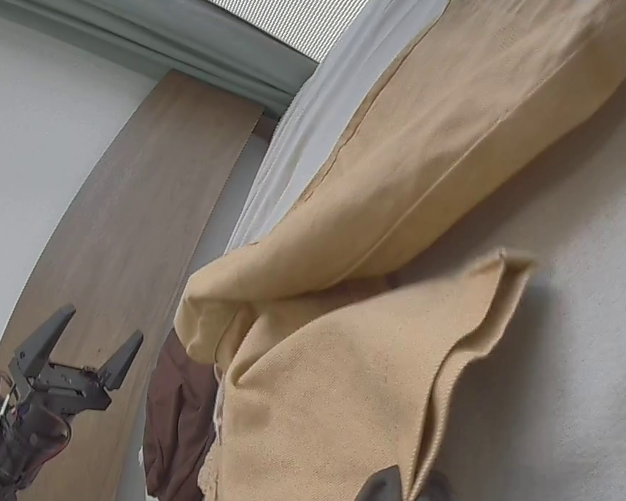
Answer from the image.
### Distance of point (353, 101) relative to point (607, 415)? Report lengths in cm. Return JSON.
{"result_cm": 42.6}

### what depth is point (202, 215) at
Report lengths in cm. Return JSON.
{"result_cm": 117.4}

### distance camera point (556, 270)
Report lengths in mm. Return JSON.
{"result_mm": 90}

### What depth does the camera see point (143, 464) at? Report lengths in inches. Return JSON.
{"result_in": 20.5}

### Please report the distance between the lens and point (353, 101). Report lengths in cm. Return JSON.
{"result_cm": 43.0}

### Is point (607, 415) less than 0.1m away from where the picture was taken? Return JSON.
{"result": true}

